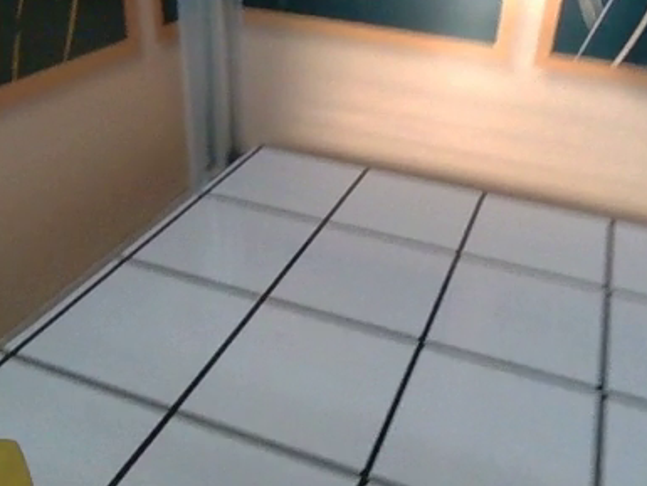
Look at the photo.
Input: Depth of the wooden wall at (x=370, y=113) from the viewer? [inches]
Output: 22.4 in
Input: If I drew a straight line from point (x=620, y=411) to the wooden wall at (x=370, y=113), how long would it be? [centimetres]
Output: 32.5 cm
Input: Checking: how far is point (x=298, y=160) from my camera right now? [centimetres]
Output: 57.3 cm
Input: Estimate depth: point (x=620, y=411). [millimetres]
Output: 336 mm
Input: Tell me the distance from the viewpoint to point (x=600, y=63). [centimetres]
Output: 47.8 cm
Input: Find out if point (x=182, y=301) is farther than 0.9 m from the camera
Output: no
